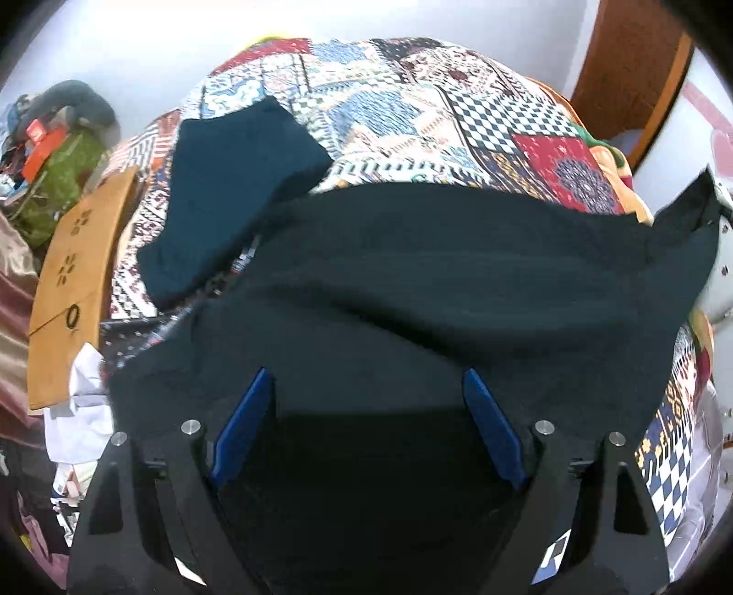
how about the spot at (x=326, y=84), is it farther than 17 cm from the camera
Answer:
yes
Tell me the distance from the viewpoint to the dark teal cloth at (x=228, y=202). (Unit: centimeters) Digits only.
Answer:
27.0
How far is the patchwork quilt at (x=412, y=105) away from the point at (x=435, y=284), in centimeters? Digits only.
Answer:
28.3
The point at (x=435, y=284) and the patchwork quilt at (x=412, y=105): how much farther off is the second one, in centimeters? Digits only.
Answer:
15.7
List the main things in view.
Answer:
Dark cloth, patchwork cover, wooden board, gripper fingers, assorted clutter
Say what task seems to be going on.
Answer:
A dark piece of fabric seems to be being spread out or folded on a bed.
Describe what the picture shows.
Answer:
A gripper with black and blue fingers is in front of a large dark cloth spread over a colourful patchwork cover, with a wooden board and assorted items off to the left.
